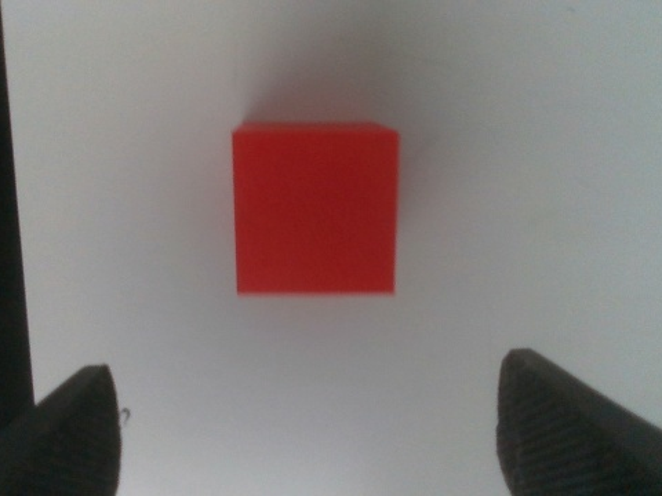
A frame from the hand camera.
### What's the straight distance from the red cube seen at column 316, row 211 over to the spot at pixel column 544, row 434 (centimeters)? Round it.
9

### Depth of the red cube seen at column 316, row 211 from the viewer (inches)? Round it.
7

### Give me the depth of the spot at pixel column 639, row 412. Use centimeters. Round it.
26

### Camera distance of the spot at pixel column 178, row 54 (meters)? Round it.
0.22

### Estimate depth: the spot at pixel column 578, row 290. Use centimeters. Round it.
25

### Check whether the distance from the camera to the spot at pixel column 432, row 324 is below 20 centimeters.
no

